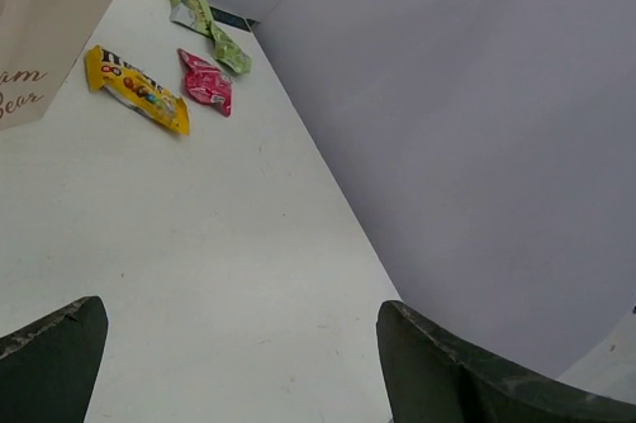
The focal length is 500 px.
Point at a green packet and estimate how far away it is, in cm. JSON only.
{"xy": [191, 8], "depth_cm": 75.5}
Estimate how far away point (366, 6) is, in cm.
82.5
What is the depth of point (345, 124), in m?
0.875
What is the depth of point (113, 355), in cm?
40.6
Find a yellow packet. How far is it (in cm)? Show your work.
Location: (109, 72)
Edges: (84, 63), (188, 114)
Size in the image = √((188 - 84)² + (114 - 63)²) = 116 px
Actual size ≈ 12.8 cm
Depth = focal length · actual size / size in the image = 500 · 12.8 / 116 = 55.2 cm
